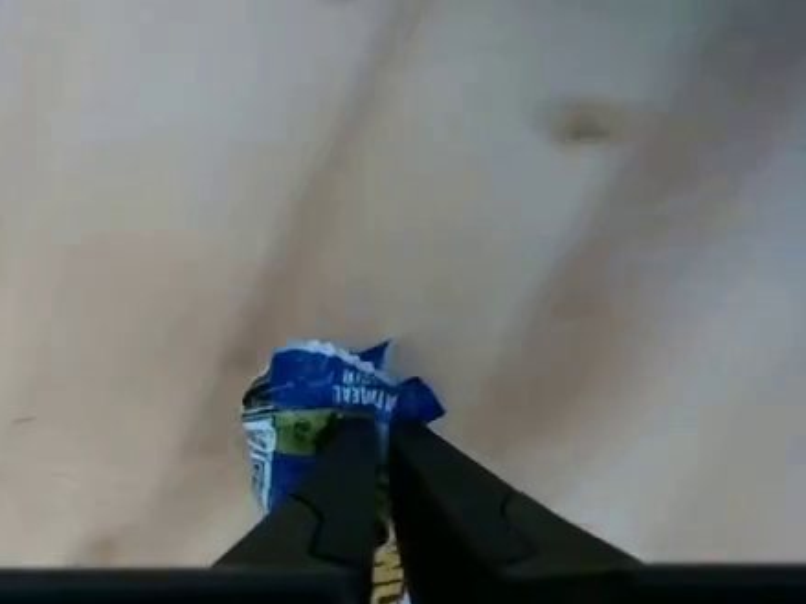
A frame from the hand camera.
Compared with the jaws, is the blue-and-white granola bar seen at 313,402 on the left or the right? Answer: Going by the photo, left.
